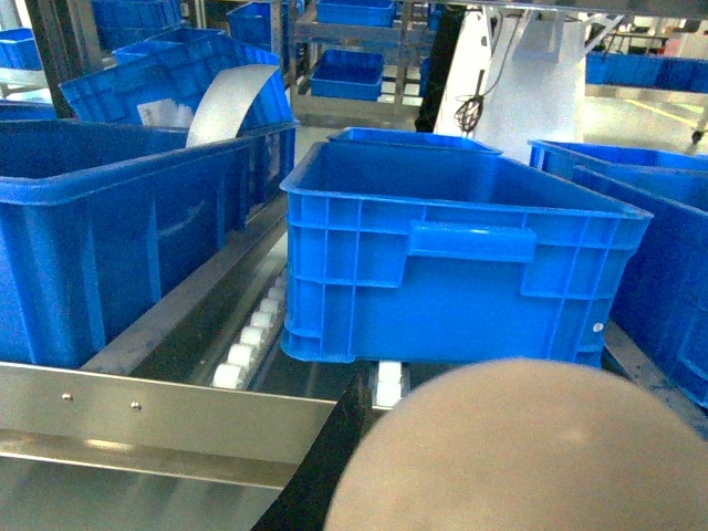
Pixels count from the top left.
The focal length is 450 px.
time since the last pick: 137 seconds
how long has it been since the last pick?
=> 137 seconds
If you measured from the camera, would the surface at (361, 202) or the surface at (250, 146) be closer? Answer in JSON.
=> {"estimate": "surface at (361, 202)"}
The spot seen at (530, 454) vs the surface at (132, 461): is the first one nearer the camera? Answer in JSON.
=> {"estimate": true}
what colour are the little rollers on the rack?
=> white
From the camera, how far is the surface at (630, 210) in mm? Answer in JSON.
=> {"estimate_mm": 390}
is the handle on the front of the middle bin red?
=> no, it's blue
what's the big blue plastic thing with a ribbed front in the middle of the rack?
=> a storage bin
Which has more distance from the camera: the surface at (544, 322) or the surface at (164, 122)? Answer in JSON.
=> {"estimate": "surface at (164, 122)"}
